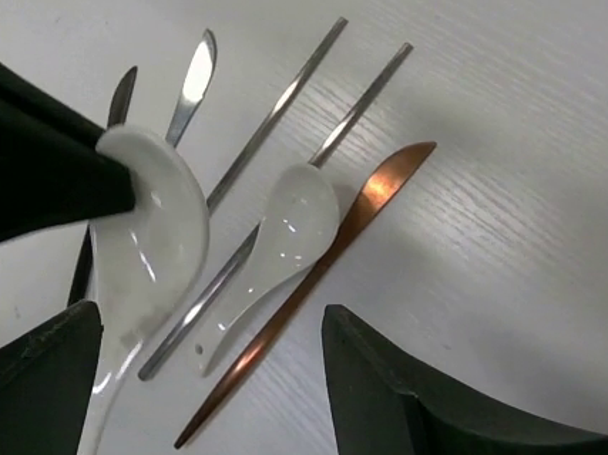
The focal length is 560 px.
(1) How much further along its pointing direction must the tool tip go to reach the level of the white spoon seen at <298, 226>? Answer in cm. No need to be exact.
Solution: 10 cm
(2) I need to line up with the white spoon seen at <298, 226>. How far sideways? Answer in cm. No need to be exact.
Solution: Right by 4 cm
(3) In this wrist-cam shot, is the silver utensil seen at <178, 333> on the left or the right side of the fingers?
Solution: Left
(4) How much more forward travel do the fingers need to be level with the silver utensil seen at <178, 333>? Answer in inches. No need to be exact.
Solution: 3 in
